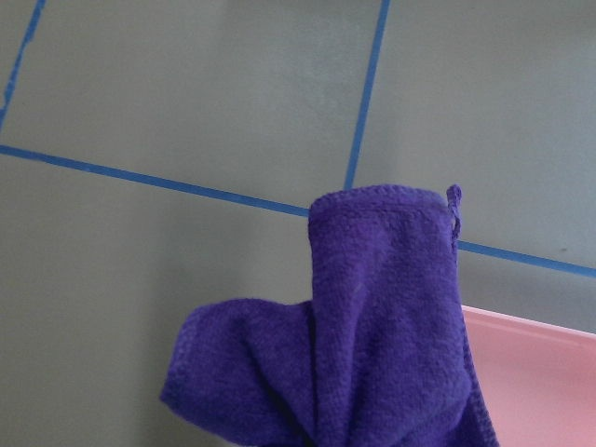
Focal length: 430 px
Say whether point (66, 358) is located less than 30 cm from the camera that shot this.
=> no
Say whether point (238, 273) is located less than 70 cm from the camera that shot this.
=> yes
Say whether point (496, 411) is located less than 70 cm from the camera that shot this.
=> yes
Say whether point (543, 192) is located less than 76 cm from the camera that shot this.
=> yes
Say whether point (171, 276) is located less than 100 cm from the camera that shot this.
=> yes
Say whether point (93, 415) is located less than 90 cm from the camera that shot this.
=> yes
